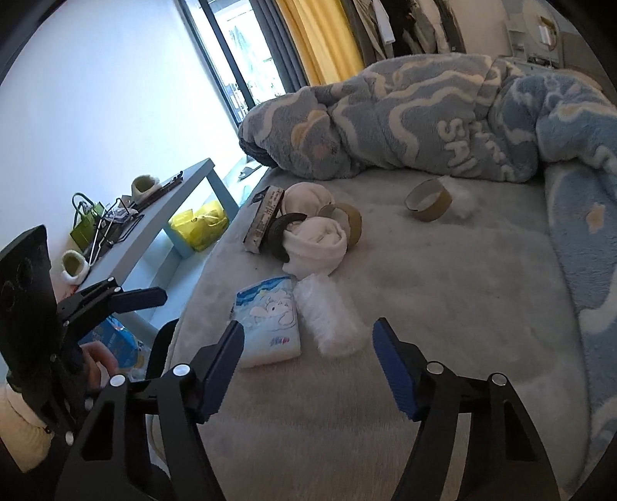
From which side should air be blown at the tape roll to move it away from the photo's middle, left or right? -> Left
If this photo were rotated 90 degrees counterclockwise, would the tissue pack be below or above the tape roll? -> Below
Which wording, closer to or farther from, turns 'the tape roll is ___ the lens than the white fluffy wad' into an incorrect statement? -> Closer to
Would the white fluffy wad need a longer hook than the tape roll to pull it in to the camera? -> No
If rows were numbered upward starting from the bottom edge, which of the tissue pack or the tape roll would be in a higher-numbered row? -> The tape roll
